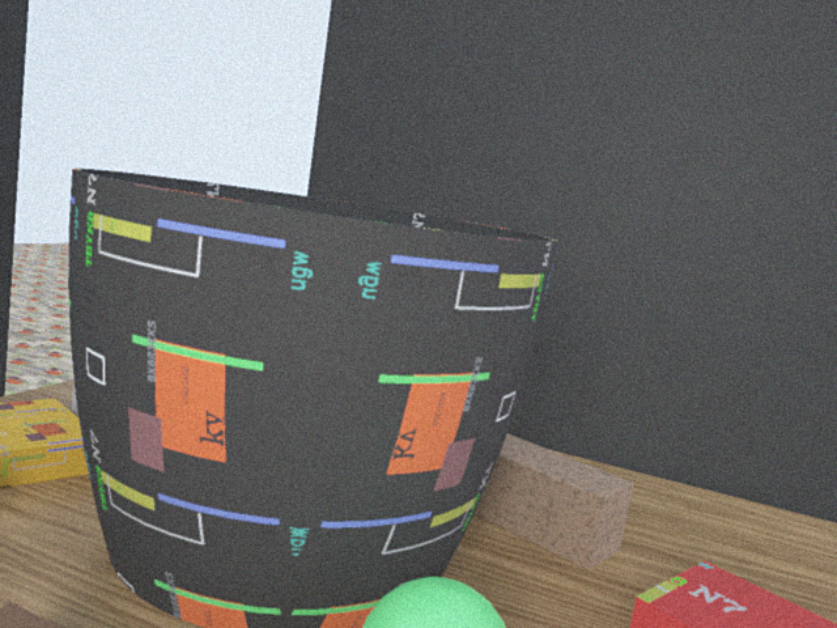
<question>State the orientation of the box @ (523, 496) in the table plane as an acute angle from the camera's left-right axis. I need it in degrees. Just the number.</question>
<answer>41</answer>
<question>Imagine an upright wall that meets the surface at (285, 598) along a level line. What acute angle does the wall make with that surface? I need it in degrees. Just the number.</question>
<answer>17</answer>
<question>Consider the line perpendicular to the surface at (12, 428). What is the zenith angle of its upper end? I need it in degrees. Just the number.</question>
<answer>0</answer>
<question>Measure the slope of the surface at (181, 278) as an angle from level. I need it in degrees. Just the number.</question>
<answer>87</answer>
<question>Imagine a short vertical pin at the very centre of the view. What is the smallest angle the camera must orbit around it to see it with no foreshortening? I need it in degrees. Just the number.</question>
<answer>9</answer>
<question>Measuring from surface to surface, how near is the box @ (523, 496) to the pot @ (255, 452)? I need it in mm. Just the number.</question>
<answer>22</answer>
